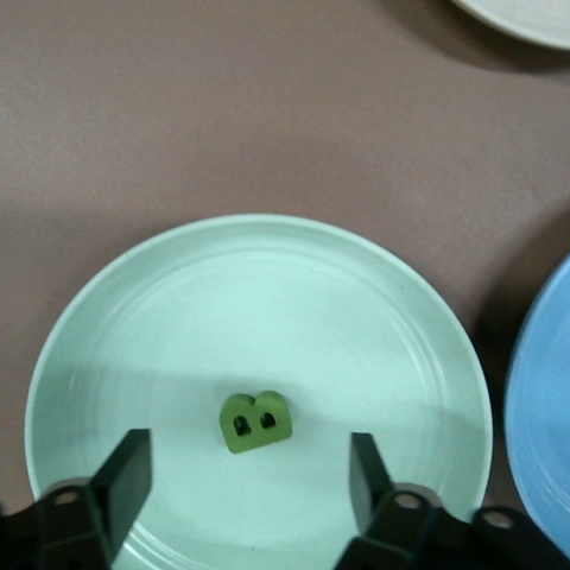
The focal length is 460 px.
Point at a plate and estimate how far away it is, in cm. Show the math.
Pixel: (221, 308)
Edge pixels: (30, 392), (486, 392)
Size in the image = 486 - 30 = 456 px
Physical size ≈ 18.5 cm
Distance from the camera = focal length × physical size / size in the image = 460 × 18.5 / 456 = 18.7 cm
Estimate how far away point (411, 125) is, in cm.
20.1
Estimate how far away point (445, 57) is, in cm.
19.7
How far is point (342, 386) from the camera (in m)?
0.209
